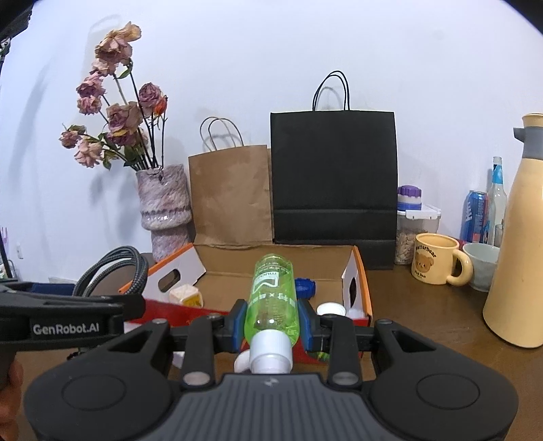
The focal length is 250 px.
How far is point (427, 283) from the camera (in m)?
0.41
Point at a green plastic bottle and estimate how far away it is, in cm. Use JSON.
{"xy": [272, 308], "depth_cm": 12.3}
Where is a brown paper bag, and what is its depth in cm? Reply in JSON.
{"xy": [229, 179], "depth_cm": 55.2}
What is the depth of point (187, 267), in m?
0.47
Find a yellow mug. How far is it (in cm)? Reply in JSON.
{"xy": [432, 265], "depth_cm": 39.9}
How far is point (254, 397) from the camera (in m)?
0.05
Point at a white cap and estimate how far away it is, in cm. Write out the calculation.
Pixel: (270, 351)
Edge pixels: (249, 351), (292, 351)
Apparent span = 292 − 249 = 43 px
Physical span ≈ 1.8 cm
Depth = focal length × physical span / apparent span = 250 × 1.8 / 43 = 10.5 cm
